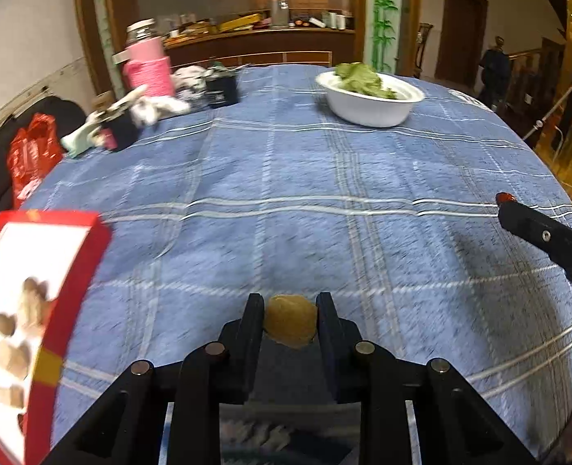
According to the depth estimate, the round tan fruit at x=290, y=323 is 10.7 cm from the camera.
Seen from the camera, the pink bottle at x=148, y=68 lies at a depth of 32.7 cm.
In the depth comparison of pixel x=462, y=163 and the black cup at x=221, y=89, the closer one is pixel x=462, y=163.
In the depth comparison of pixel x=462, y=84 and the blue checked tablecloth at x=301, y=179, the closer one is the blue checked tablecloth at x=301, y=179.
